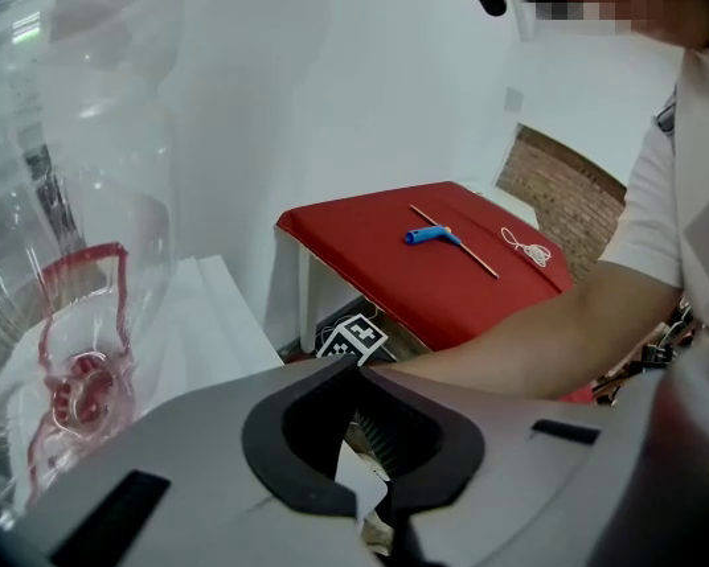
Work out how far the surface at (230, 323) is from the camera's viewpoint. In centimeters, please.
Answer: 14.7 cm
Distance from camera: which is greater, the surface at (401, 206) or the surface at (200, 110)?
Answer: The surface at (401, 206)
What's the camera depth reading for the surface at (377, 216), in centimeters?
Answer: 53.1 cm
